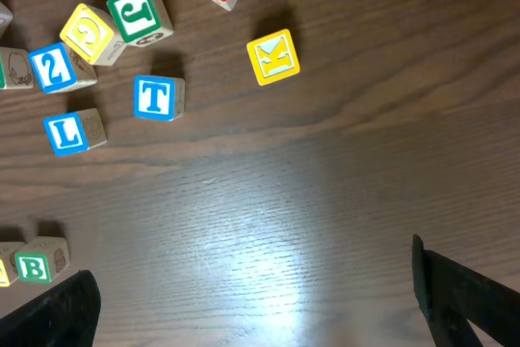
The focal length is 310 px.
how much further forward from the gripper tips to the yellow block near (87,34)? approximately 16.8 centimetres
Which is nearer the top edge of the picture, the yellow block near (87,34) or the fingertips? the yellow block near (87,34)
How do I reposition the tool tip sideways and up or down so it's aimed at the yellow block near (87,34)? left by 11.3 centimetres / up by 6.9 centimetres
